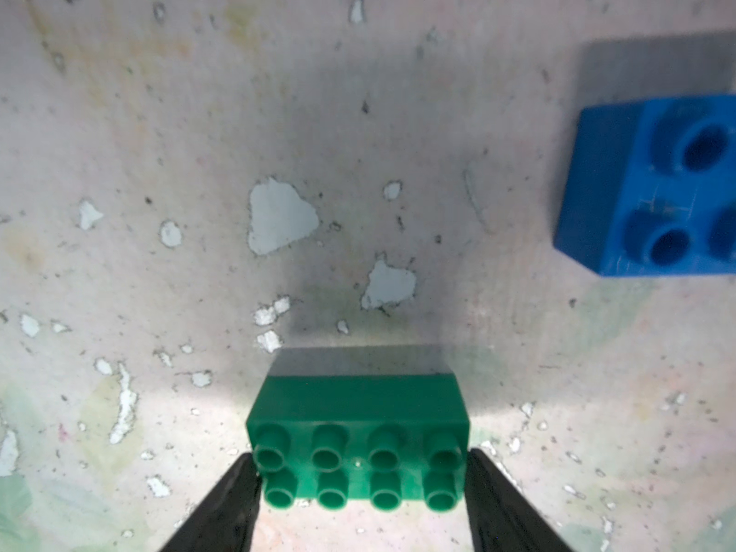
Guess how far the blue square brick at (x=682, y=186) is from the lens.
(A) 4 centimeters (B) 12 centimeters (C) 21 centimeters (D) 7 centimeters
(D)
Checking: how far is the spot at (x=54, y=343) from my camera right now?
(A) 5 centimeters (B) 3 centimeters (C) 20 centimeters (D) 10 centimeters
(D)
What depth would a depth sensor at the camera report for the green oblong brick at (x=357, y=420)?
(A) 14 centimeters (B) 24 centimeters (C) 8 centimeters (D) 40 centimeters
(C)
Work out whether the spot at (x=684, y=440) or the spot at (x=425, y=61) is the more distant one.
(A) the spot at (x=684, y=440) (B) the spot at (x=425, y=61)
(A)
